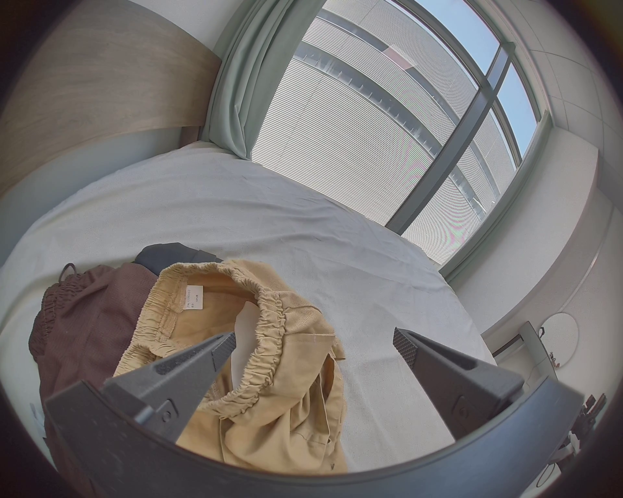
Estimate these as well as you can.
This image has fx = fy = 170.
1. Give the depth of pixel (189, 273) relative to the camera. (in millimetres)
167 millimetres
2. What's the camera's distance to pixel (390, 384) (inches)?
10.2 inches
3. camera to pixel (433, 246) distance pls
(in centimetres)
154.3 centimetres
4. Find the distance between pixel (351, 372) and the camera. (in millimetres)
251 millimetres
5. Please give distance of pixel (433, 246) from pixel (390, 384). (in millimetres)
1734 millimetres
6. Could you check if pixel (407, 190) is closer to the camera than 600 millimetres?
no
